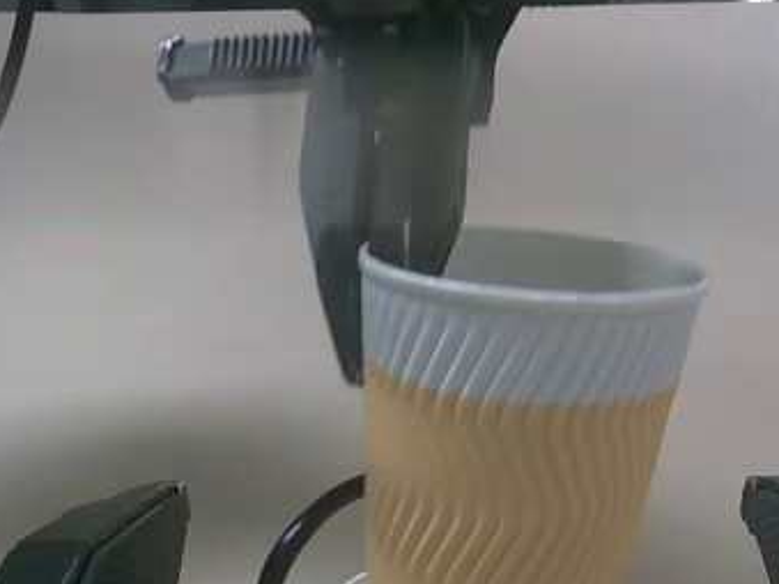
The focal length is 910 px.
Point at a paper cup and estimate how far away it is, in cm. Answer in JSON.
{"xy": [522, 369], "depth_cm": 15.5}
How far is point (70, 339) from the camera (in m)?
0.438
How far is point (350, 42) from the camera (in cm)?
17.7
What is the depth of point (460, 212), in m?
0.187
